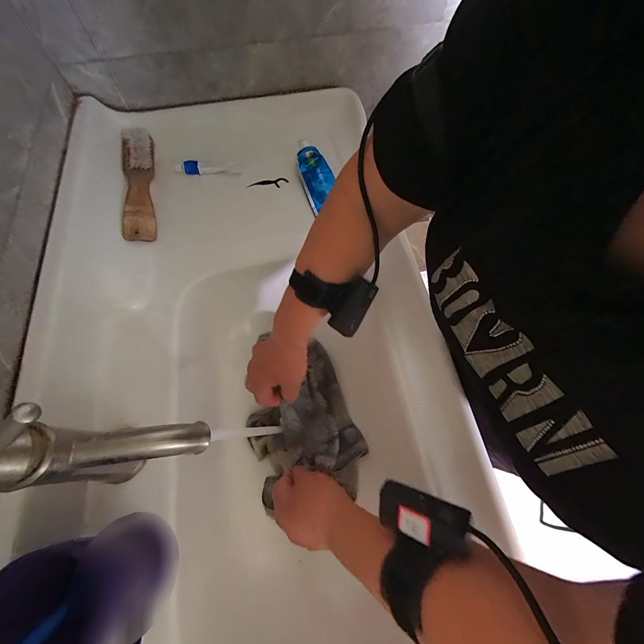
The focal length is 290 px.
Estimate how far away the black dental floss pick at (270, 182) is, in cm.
50.9
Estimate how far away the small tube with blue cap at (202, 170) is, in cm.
50.2
